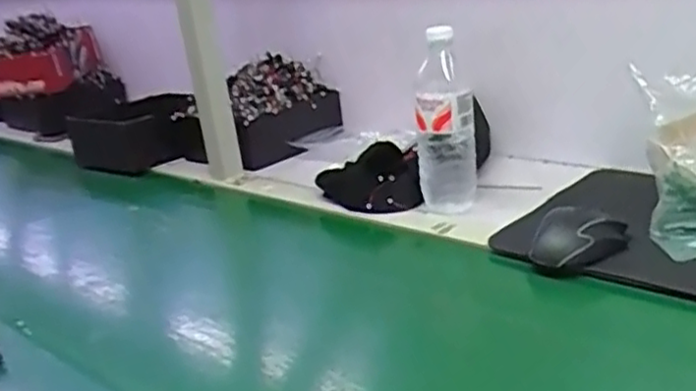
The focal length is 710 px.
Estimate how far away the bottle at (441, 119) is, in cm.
88.5
